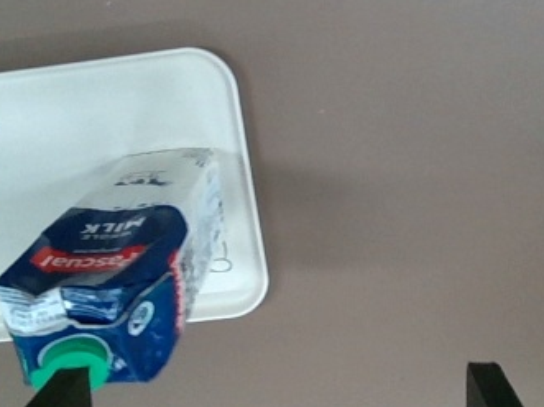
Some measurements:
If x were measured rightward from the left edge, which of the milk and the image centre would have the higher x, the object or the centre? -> The centre
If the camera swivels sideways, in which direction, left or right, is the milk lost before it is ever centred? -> Right
